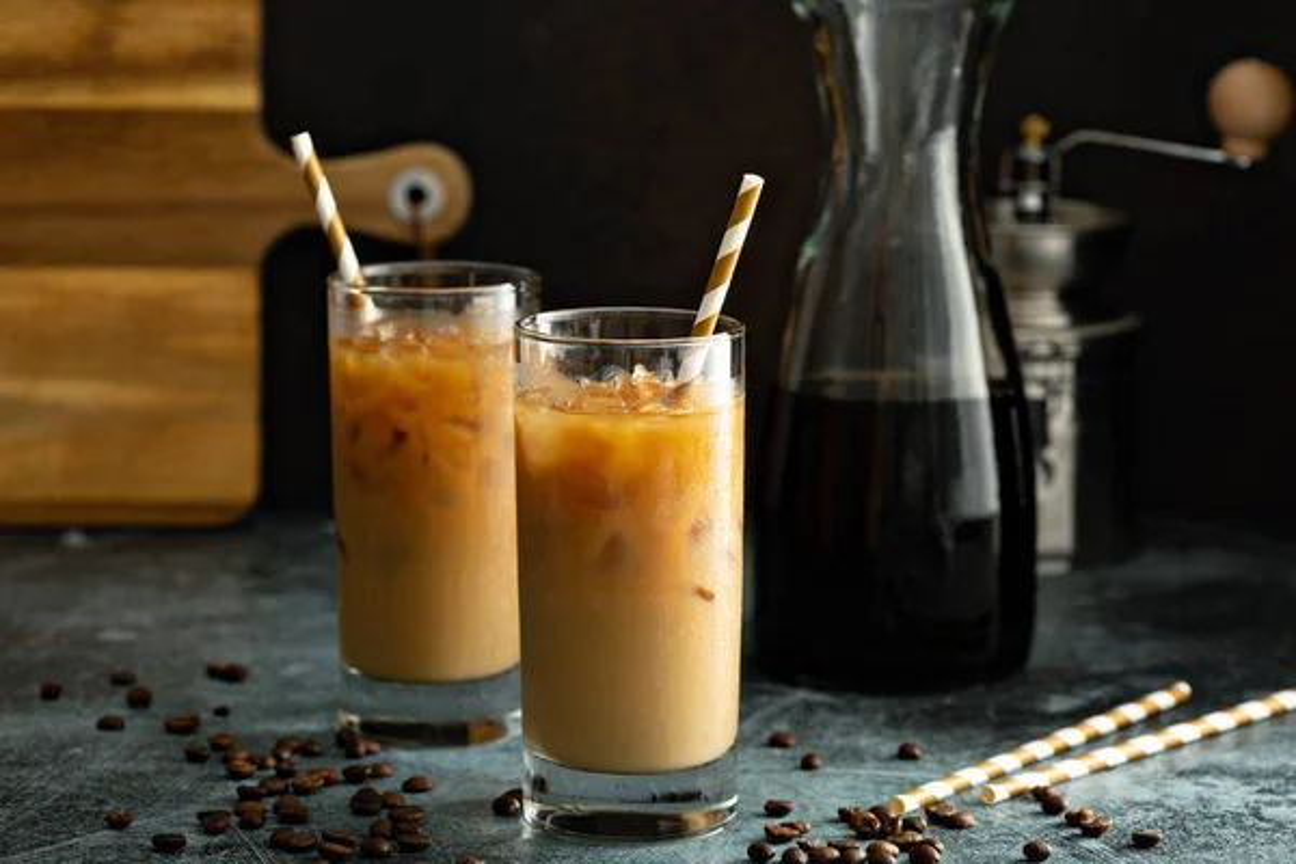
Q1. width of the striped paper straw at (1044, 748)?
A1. around 0.6cm

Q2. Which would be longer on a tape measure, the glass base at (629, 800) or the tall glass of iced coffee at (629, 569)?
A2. the tall glass of iced coffee

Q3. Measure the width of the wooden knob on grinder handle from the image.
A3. around 2.9cm

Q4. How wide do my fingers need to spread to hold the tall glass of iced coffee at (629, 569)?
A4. around 5.8cm

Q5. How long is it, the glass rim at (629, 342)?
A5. around 6.1cm

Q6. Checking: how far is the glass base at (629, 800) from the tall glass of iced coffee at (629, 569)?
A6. around 6.3cm

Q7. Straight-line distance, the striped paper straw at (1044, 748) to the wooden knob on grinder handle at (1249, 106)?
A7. around 32.0cm

